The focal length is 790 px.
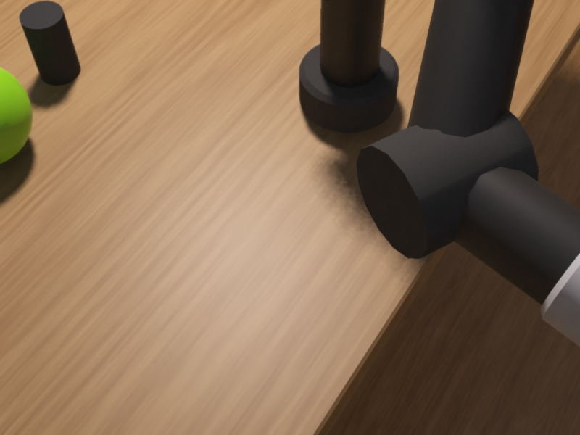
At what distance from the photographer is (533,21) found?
66.3 centimetres

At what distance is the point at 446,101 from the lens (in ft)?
1.14

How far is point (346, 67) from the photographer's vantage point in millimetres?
555

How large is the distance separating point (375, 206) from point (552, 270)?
0.289 feet

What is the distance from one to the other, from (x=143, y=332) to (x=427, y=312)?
0.82 m

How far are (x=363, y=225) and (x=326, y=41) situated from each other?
0.13 metres

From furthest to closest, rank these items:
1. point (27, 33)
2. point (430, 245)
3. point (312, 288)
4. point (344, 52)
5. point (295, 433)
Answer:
point (27, 33)
point (344, 52)
point (312, 288)
point (295, 433)
point (430, 245)

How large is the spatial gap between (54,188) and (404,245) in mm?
301

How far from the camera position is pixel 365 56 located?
55.0 cm

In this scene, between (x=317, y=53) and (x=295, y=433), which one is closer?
(x=295, y=433)

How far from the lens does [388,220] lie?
1.209ft

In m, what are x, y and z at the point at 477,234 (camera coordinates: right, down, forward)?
(0.081, 0.007, 0.342)

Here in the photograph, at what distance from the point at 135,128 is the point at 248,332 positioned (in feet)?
0.65

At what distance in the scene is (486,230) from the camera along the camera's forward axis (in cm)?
33.9

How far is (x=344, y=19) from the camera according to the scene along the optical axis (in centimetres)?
52.2

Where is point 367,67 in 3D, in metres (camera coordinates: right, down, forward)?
(0.055, -0.106, 0.559)

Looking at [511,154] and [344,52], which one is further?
[344,52]

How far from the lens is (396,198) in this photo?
1.152 feet

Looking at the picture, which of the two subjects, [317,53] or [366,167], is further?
[317,53]

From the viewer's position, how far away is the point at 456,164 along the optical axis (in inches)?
13.36

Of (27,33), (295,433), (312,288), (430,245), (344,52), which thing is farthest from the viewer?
(27,33)

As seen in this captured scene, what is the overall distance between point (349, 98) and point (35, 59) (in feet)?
0.81

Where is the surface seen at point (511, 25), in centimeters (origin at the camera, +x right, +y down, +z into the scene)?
(9.7, -8.4, 34.4)
